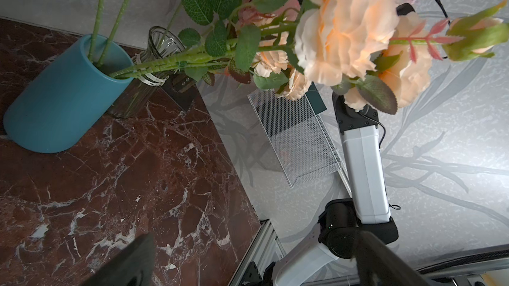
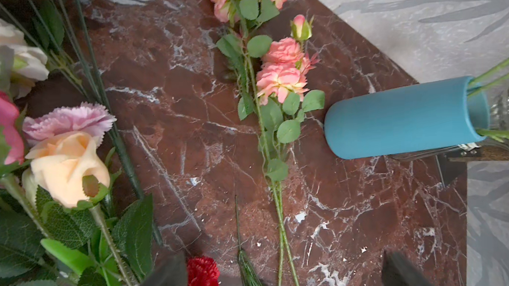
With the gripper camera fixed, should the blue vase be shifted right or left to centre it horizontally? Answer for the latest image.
Left
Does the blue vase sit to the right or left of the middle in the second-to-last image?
Left
